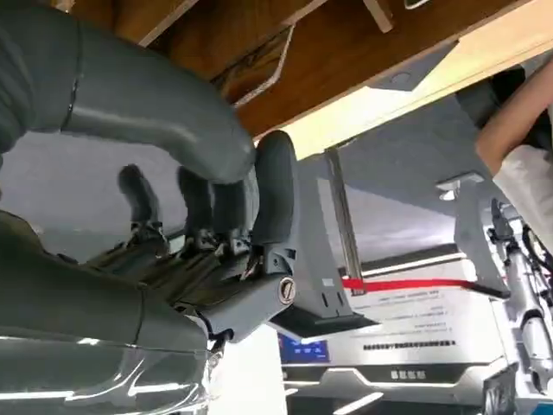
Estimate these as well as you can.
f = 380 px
[request] I need the actual distance from the point at 494,331 to the point at 537,43, not the on-screen one. (Unit: centimetres) Format: JSON
[reply] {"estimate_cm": 740}
[request] camera to the point at 279,123 distance pls
(Unit: centimetres) Format: JSON
[reply] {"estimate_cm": 17}
[request] What is the Euclidean distance between the point at 242,383 and the point at 364,27? (Unit: centimetres) Format: JSON
[reply] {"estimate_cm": 360}
[request] Measure the point at 279,123 to the point at 518,245, straight line. (Unit: centimetres) Format: JSON
[reply] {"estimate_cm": 181}
